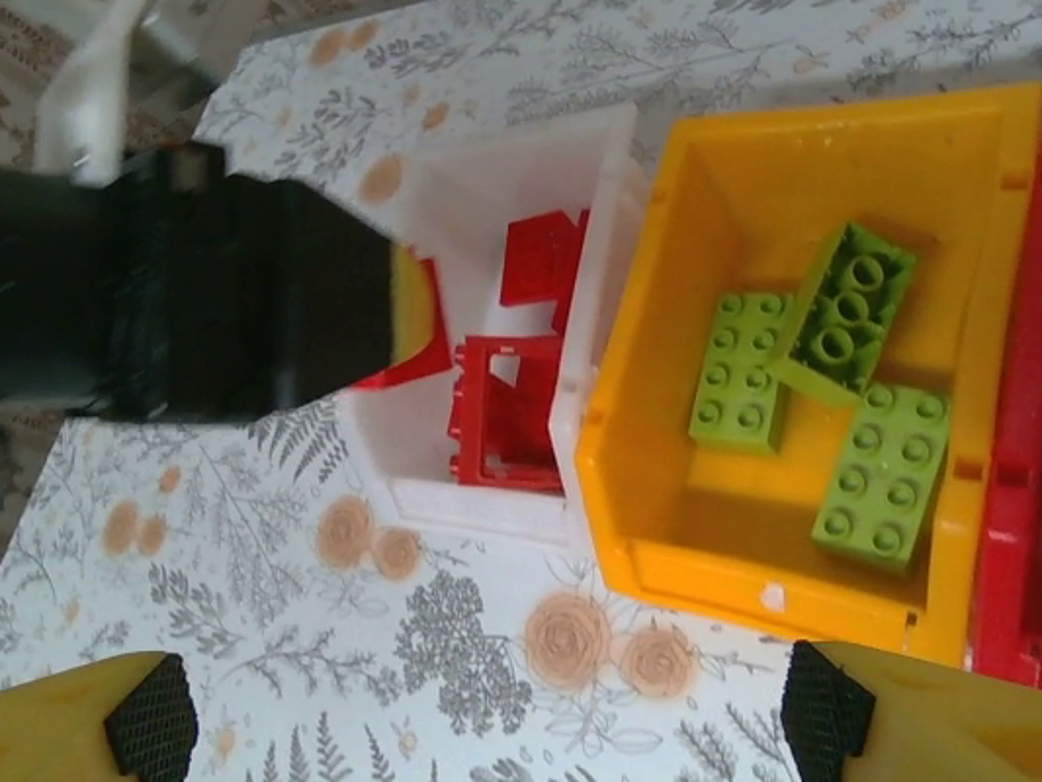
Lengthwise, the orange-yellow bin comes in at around 17.9 centimetres.
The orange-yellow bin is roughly 11.7 centimetres across.
